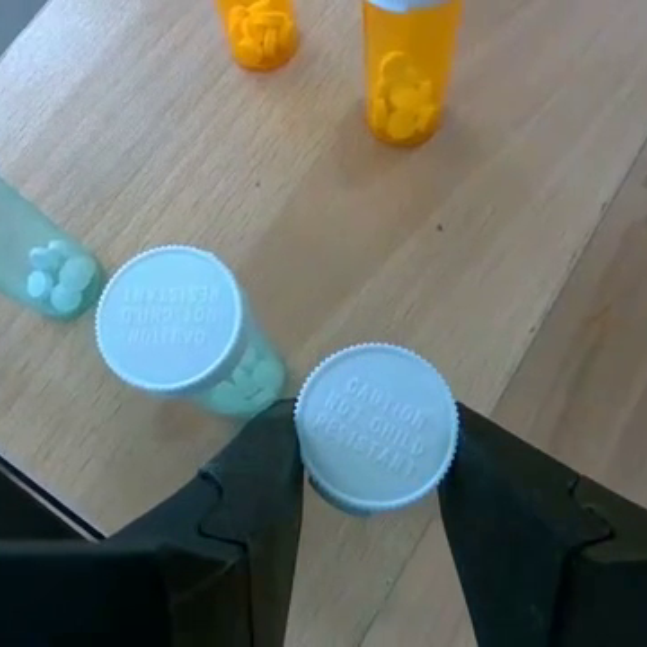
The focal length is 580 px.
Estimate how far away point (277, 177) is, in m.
0.174
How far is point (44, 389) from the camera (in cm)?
16.3
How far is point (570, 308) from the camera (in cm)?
30.3
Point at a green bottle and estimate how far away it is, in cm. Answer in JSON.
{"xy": [374, 426], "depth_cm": 9.1}
